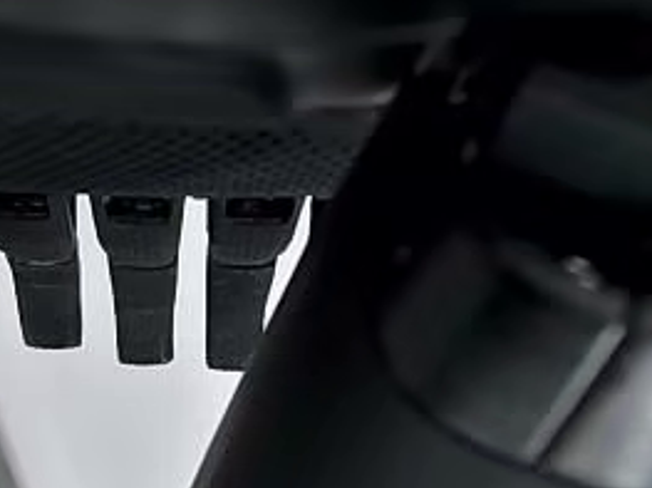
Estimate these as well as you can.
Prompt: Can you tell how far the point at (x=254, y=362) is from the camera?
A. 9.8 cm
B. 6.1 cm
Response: B

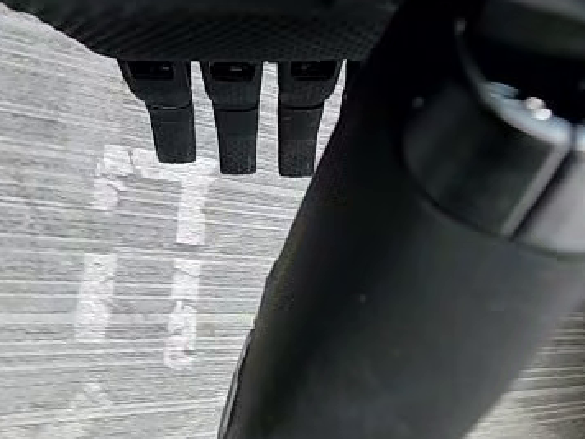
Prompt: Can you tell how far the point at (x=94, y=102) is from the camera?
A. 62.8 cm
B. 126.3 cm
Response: A

